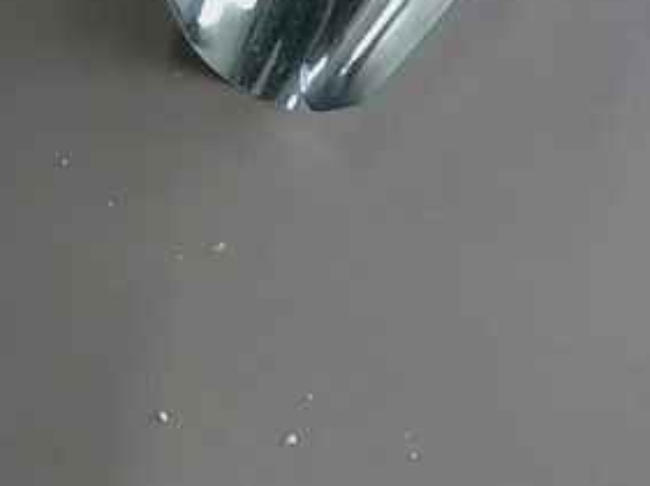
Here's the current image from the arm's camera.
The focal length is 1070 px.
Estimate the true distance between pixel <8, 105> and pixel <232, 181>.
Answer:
I'd say 72 mm.
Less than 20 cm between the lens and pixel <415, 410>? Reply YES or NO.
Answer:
NO
